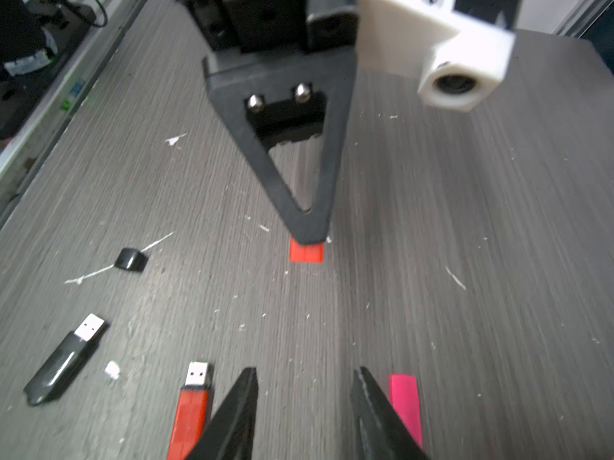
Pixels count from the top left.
how far away is the red drive seen at (190, 402) from the camera in this shot
Answer: 16.3 centimeters
What depth would a depth sensor at the camera report for the surface at (114, 274)?
Answer: 19.9 centimeters
Please tell me the depth of the surface at (400, 307) as seen from the camera.
Answer: 21.1 centimeters
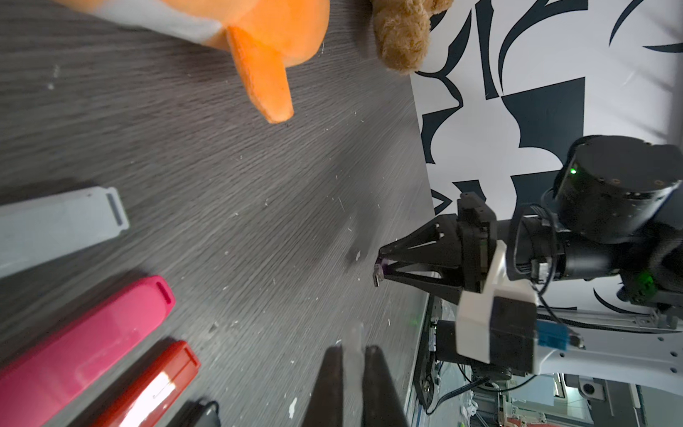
how far away is the surface at (445, 149) from the camera in this shot
Answer: 64.1 centimeters
What depth would a depth sensor at the camera report for the surface at (633, 120)?
Answer: 48.2 centimeters
Please tell me the depth of the purple drive seen at (381, 265) as seen from the camera.
Answer: 27.2 centimeters
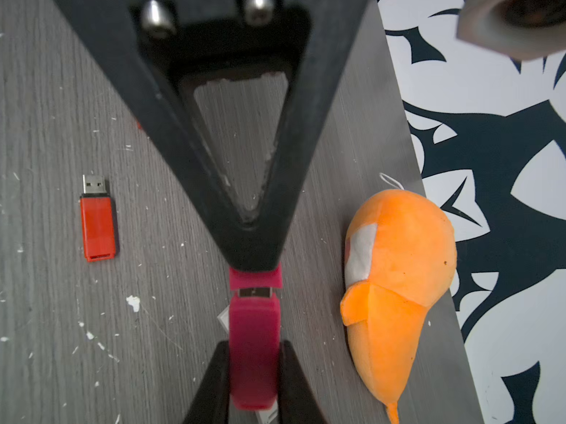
how far away is the surface at (517, 105) from the camera in this shot
Answer: 43.7 centimeters
What depth would a depth sensor at the camera report for the surface at (353, 195)?
Answer: 34.7 centimeters
Please tell me the depth of the smooth magenta usb drive seen at (255, 351) as seen from the camera.
Answer: 8.5 centimeters
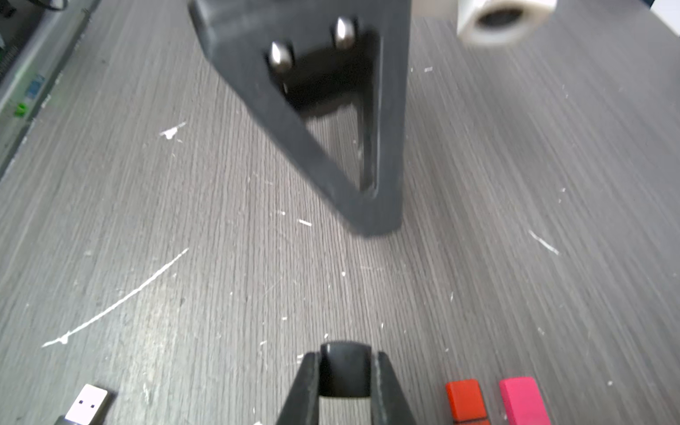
how far away is the small black cap seen at (343, 362) from the camera in this shot
Answer: 9.6 centimeters
What depth would a depth sensor at the camera report for the surface at (448, 211)?
Answer: 22.1 centimeters
Please tell me the depth of the surface at (460, 238) as seen from the camera.
Answer: 21.1 centimeters
